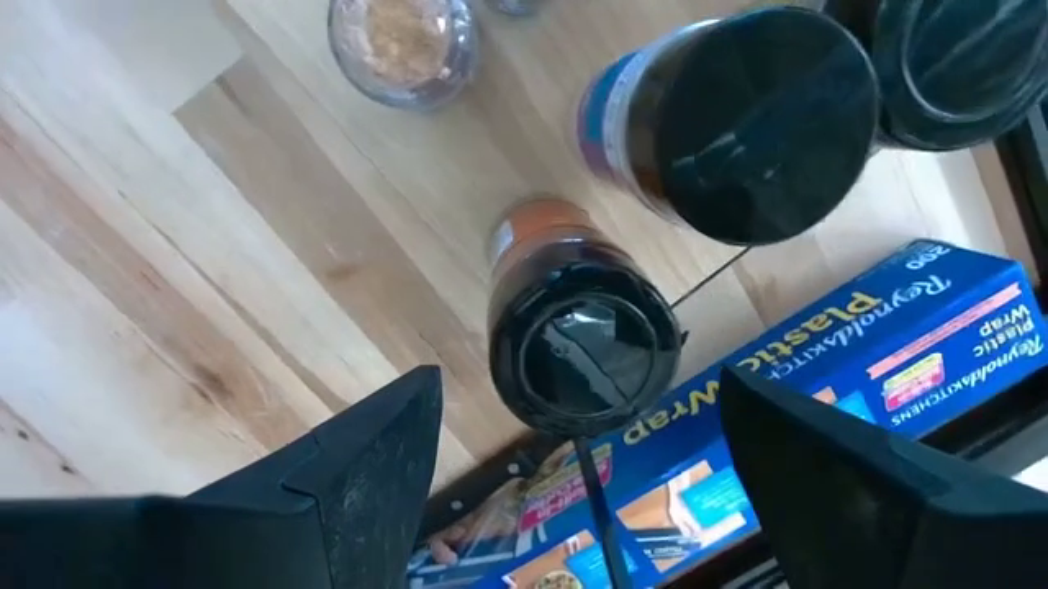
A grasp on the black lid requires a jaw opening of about 4.3 cm.
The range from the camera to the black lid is 12.0 cm.
